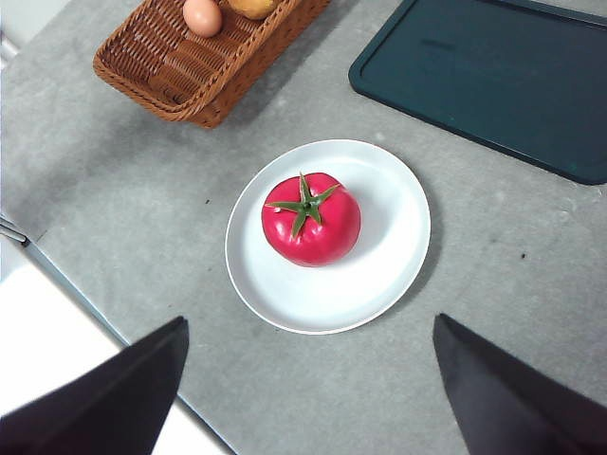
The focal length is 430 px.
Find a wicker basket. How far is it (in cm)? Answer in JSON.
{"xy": [184, 76], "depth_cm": 52.6}
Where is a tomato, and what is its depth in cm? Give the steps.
Location: (310, 215)
Opposite edges: (277, 185), (345, 253)
Size in pixels = sqrt((345 - 277)**2 + (253 - 185)**2) = 96 px
Real size ~ 7.9 cm
Distance = focal length * real size / size in pixels = 430 * 7.9 / 96 = 35.4 cm
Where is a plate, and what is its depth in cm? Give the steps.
Location: (336, 298)
Opposite edges: (253, 311), (402, 162)
Size in pixels = sqrt((402 - 253)**2 + (311 - 162)**2) = 211 px
Real size ~ 18.5 cm
Distance = focal length * real size / size in pixels = 430 * 18.5 / 211 = 37.7 cm
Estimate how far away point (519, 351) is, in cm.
30.7
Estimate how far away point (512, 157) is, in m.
0.368
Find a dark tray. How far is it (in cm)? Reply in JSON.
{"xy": [508, 75], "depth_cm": 39.8}
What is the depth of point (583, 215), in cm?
33.2
